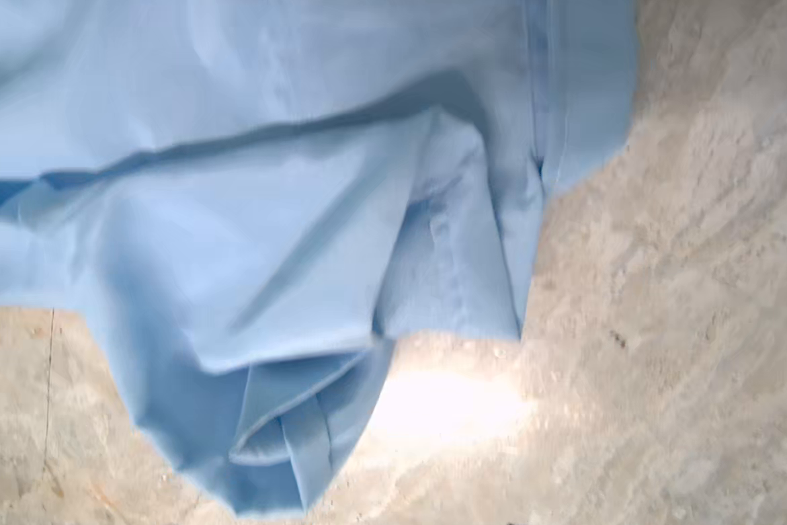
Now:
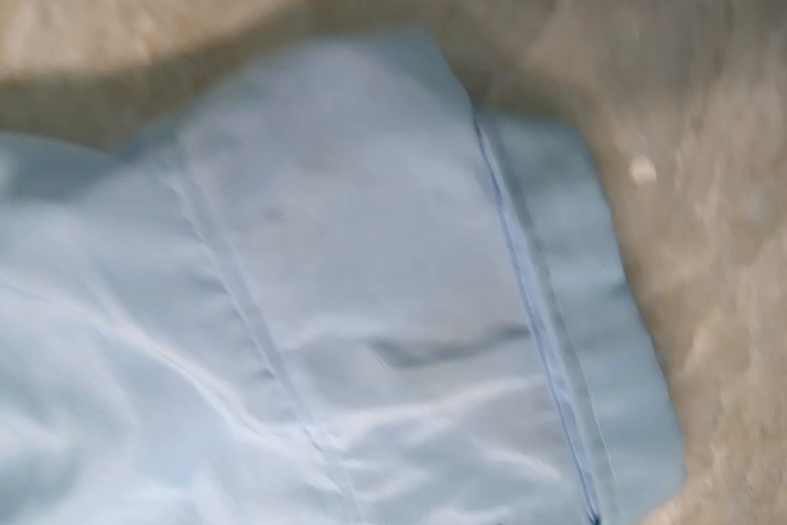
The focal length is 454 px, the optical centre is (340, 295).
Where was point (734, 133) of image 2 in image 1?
out of view
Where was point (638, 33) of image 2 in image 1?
out of view
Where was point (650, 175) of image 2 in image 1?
out of view
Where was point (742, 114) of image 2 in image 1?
out of view
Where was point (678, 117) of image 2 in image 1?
out of view
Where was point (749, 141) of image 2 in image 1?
out of view
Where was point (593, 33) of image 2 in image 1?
out of view
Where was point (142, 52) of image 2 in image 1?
out of view
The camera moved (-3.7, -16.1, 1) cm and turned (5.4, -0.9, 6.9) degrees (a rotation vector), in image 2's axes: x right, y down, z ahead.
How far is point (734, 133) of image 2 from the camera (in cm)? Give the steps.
Match in image 1: out of view, so can't triangulate
Depth ≈ 15.6 cm
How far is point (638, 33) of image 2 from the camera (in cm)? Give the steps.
Match in image 1: out of view, so can't triangulate
Depth ≈ 15.7 cm
